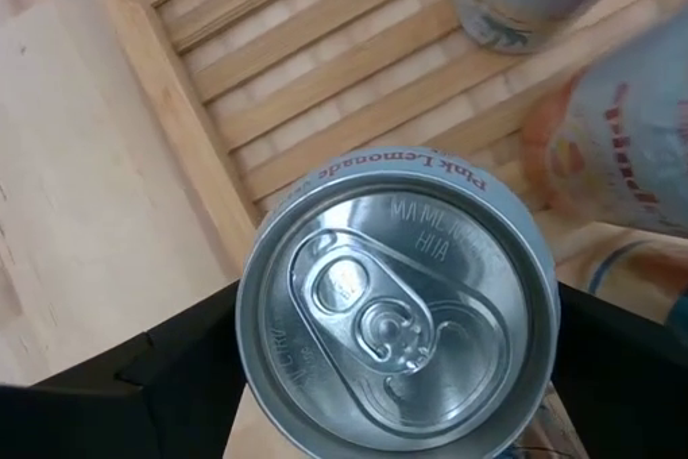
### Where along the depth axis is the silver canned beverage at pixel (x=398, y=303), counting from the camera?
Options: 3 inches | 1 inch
3 inches

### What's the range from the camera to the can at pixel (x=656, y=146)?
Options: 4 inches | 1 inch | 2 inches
4 inches

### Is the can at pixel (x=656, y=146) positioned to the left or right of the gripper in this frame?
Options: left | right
right

